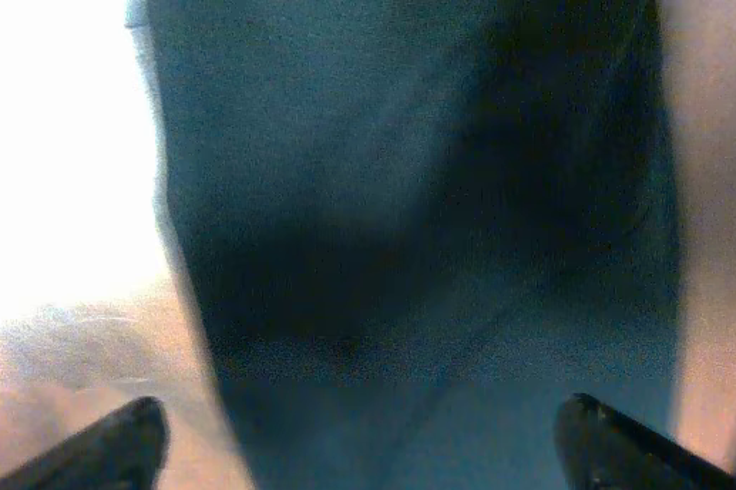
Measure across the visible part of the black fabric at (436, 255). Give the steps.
Real size ≈ 14.1 cm
Edges: (182, 255), (675, 255)
Apparent size = 675 - 182 = 493 px
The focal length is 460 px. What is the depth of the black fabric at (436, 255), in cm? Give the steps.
Distance = focal length × real size / apparent size = 460 × 14.1 / 493 = 13.2 cm
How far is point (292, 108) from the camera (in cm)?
10.6
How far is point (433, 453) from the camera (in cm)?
15.2
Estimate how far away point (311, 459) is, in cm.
14.5
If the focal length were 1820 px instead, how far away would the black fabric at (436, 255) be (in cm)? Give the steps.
Distance = focal length × real size / apparent size = 1820 × 14.1 / 493 = 52.1 cm
